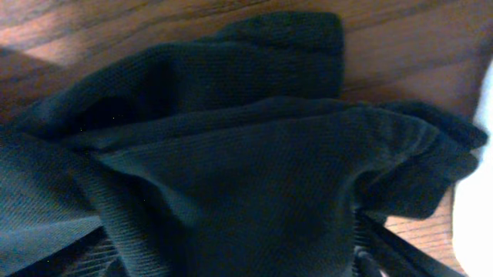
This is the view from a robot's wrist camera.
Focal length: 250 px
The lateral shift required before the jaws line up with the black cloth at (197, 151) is 1.1 cm to the left.
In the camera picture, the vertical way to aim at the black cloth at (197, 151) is up.
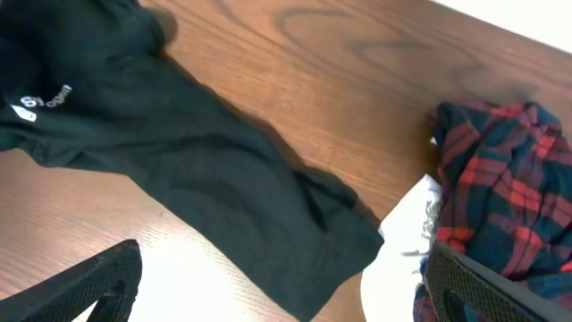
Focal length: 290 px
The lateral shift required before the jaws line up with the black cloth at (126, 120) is 17.7 cm to the left.
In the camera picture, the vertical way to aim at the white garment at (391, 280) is down.
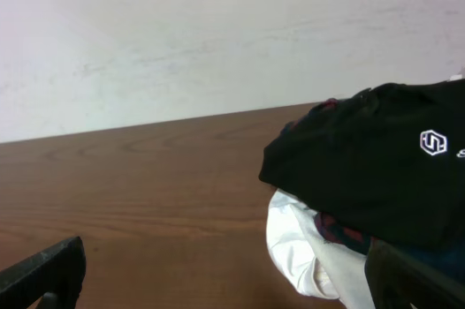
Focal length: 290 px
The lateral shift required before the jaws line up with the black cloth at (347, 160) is 11.5 cm to the right.
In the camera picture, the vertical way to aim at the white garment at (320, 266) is down.
